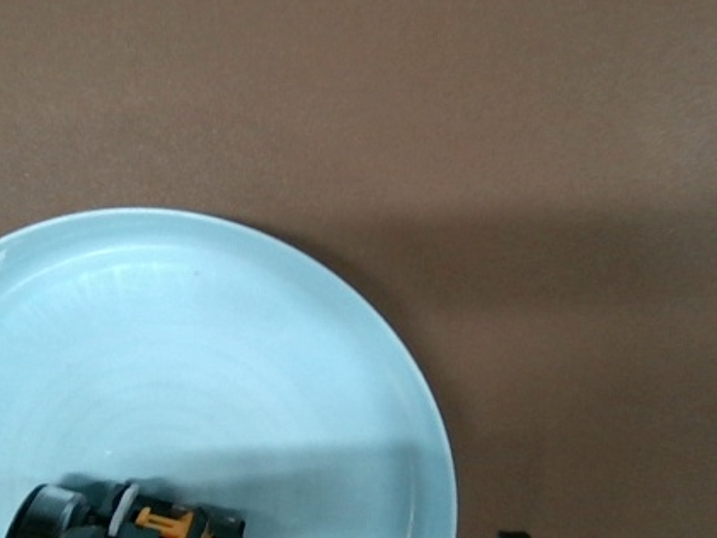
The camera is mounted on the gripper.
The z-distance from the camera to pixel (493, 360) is 211 millimeters.
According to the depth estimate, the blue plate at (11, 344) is 201 millimeters from the camera.
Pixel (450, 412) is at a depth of 212 millimeters.
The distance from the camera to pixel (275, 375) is 205 millimeters.
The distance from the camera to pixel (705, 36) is 206 millimeters.
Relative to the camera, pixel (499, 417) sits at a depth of 213 millimeters.
